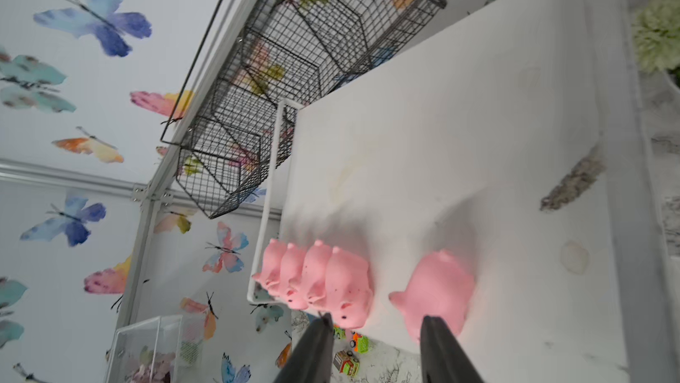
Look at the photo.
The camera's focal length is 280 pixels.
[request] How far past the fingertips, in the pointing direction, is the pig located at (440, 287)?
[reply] 37 millimetres.
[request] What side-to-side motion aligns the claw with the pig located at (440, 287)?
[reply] 34 millimetres right.
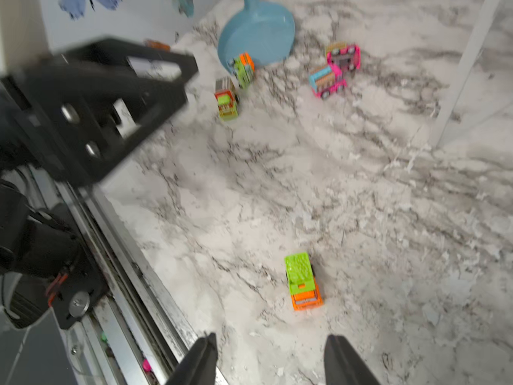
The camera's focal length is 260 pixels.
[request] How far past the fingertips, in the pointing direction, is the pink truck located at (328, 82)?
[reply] 327 millimetres.
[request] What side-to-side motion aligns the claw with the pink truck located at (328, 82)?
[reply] 87 millimetres right.
